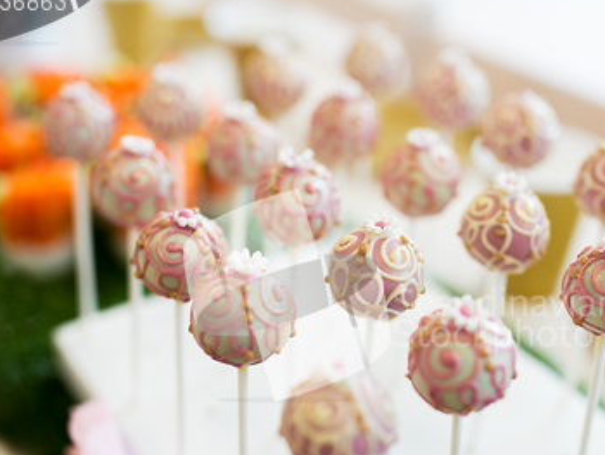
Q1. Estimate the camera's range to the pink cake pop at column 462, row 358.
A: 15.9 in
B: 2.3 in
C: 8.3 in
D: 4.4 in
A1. A

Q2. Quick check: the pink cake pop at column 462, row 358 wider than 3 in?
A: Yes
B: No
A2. B

